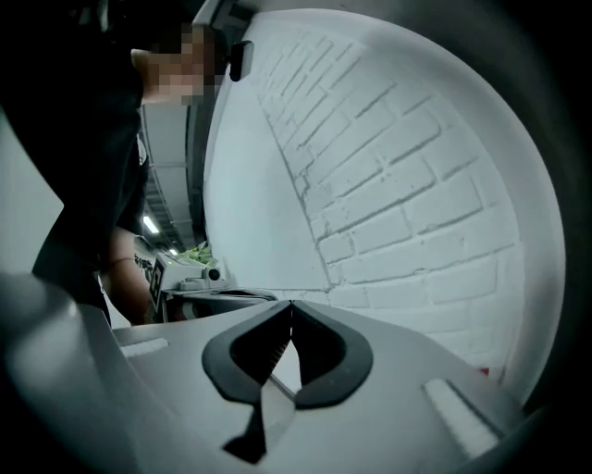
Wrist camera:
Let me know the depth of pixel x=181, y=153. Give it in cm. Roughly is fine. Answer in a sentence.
Pixel x=181, y=153 is at a depth of 136 cm.
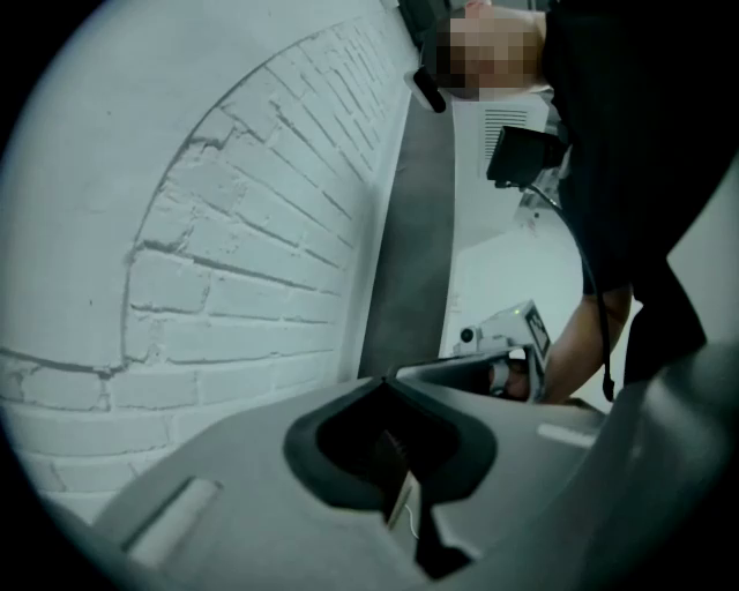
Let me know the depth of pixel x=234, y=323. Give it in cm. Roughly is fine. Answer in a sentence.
Pixel x=234, y=323 is at a depth of 20 cm.
